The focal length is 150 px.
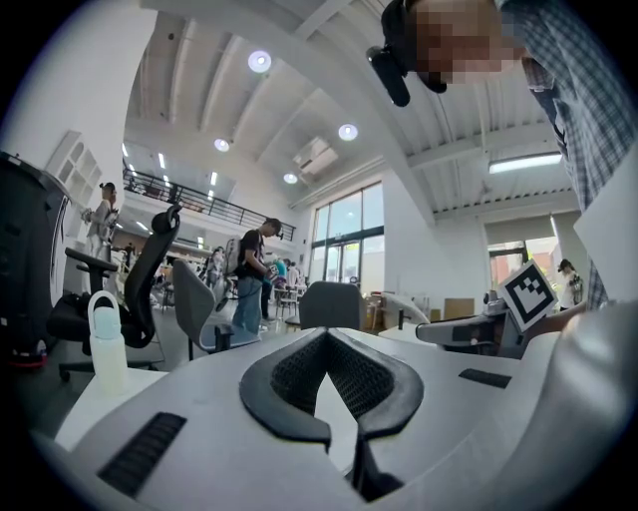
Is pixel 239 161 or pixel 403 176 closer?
pixel 403 176

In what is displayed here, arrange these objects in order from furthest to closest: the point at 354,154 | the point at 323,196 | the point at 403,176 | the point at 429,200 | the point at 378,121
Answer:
the point at 323,196 > the point at 354,154 > the point at 429,200 > the point at 403,176 > the point at 378,121

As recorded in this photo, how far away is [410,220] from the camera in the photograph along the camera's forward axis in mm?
3381

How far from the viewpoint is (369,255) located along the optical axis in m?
4.253

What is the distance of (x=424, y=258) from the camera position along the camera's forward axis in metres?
3.011

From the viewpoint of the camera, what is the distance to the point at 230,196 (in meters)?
4.734

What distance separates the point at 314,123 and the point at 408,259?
458.5 centimetres

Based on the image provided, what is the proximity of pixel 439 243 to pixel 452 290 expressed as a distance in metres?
1.065

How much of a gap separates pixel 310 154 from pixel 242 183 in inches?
108.90

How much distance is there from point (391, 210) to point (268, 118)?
4666 mm

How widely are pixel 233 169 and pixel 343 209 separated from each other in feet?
14.221

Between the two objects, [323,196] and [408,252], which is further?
[323,196]

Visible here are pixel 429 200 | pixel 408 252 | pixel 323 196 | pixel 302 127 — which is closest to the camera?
pixel 429 200

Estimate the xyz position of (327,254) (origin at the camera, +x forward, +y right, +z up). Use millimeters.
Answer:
(5313, 207, 16)

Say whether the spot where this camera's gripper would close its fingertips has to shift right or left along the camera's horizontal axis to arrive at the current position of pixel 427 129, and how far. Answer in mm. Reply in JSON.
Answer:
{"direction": "right", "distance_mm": 1220}

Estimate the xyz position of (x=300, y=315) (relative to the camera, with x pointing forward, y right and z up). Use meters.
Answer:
(0.906, -0.133, -0.388)

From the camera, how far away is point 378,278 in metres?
3.893

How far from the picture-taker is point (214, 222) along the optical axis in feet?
14.422

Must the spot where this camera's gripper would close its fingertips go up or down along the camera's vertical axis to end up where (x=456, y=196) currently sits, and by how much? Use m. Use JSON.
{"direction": "up", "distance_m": 1.176}

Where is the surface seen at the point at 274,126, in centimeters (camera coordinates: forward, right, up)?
(389.1, -151.9, 415.0)

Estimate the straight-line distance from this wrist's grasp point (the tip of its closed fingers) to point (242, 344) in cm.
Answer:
83.9

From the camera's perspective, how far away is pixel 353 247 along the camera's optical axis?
466.7cm

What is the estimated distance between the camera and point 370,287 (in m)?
3.994

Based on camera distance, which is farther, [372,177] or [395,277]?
[372,177]

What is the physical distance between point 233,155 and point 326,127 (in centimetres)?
350.8

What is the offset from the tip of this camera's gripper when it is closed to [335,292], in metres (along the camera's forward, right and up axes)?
(0.772, 0.075, -0.177)

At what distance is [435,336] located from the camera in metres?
0.170
